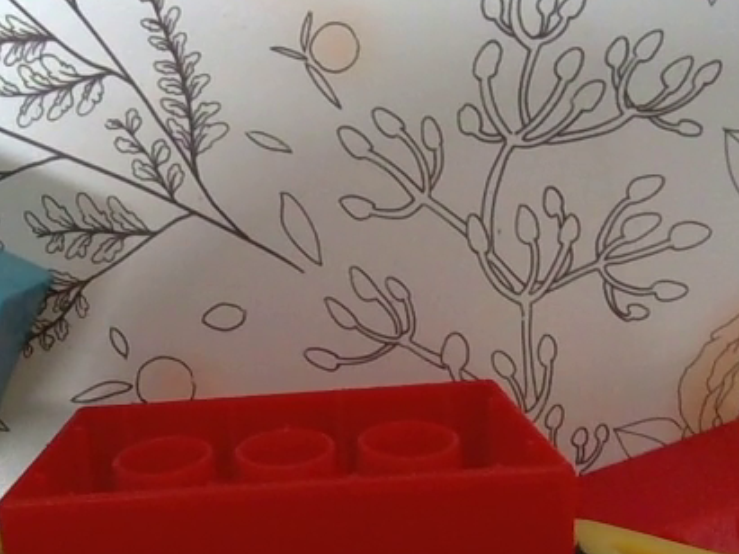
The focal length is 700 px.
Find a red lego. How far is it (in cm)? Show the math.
Position in the image: (358, 513)
Edges: (2, 539), (574, 504)
Apparent span = √((574 - 2)² + (539 - 504)²) = 573 px
True span ≈ 6.1 cm
Depth = focal length × true span / apparent span = 700 × 6.1 / 573 = 7.5 cm
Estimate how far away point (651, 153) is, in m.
0.100
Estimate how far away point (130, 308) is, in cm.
10.5
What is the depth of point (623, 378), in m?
0.105
